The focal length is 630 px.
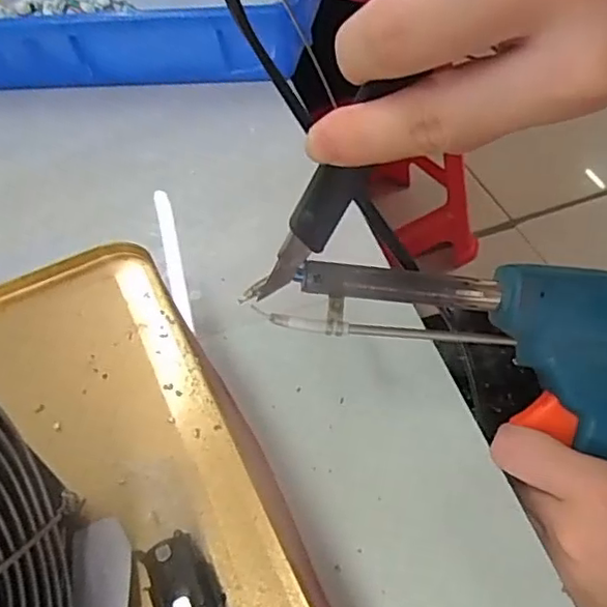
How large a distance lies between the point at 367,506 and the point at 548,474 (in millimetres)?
76

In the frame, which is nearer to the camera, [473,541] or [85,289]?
[473,541]

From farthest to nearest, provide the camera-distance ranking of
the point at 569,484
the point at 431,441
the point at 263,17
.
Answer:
1. the point at 263,17
2. the point at 431,441
3. the point at 569,484

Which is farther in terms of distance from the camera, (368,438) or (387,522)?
(368,438)

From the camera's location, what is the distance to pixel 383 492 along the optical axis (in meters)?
0.26

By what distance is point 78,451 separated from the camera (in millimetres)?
231

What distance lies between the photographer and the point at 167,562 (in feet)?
0.59

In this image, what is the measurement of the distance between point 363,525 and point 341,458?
0.109ft

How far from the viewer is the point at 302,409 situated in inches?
11.84

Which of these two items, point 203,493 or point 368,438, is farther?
point 368,438

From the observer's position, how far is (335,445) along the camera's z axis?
28.4cm

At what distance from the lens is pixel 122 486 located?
21.7cm

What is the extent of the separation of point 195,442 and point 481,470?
0.401ft

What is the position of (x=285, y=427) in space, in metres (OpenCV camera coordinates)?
(-0.008, 0.060, 0.296)

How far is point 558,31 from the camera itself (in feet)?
0.44

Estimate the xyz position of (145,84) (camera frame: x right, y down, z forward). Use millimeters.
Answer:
(-132, -184, 551)

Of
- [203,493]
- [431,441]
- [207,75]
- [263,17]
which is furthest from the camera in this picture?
[207,75]

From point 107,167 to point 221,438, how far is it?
0.32 metres

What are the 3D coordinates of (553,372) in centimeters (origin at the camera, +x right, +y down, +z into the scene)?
(10.3, 2.9, 25.0)

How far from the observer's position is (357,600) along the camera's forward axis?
23.6 centimetres

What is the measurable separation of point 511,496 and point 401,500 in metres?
0.05

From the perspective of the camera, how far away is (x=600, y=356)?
246 millimetres

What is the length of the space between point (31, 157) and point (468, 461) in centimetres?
41.7
